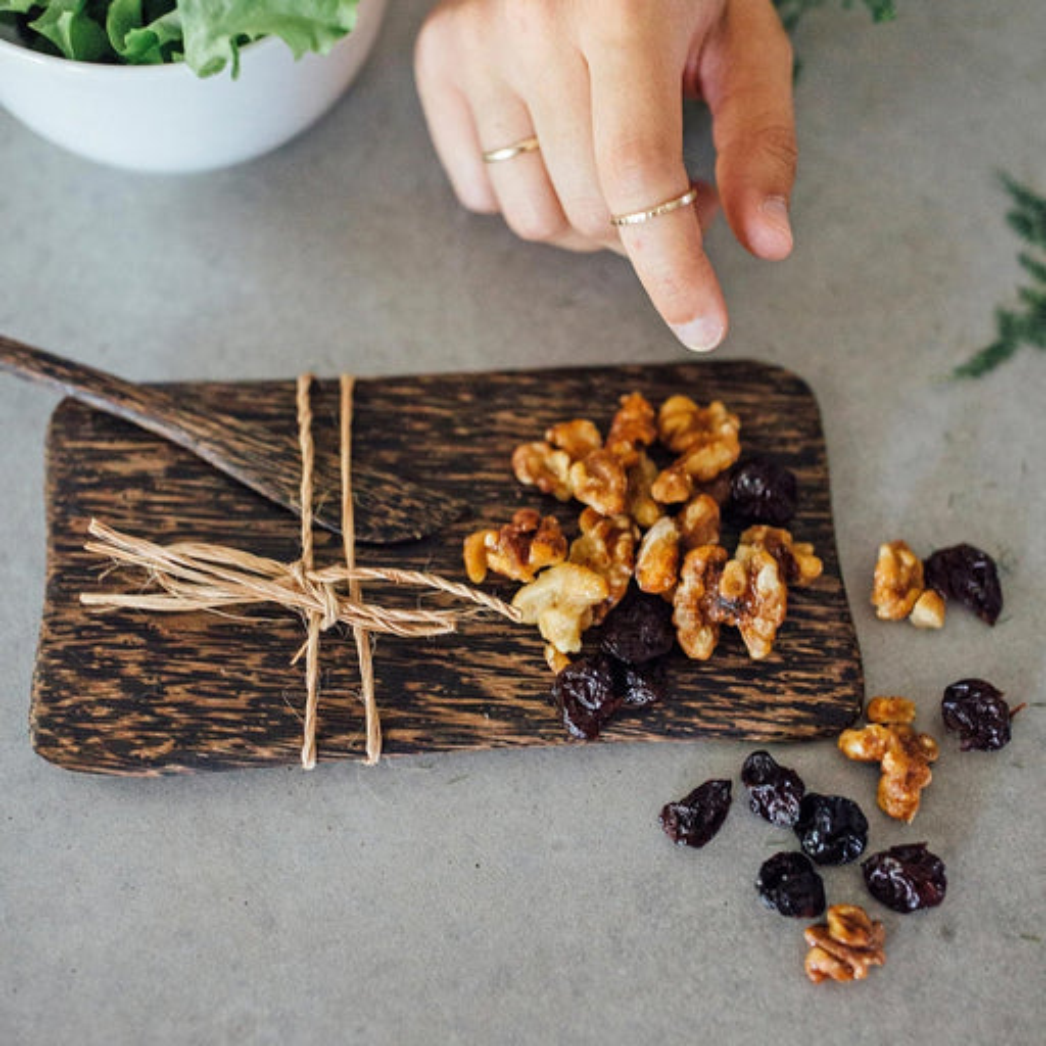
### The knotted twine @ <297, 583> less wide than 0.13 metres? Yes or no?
yes

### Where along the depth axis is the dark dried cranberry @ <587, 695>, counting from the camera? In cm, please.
39.3 centimetres

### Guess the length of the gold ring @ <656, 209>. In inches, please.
0.8 inches

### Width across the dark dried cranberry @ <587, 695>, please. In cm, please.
1.6 centimetres

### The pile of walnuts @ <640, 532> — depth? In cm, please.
41.3 centimetres

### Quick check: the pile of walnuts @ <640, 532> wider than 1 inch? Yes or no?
yes

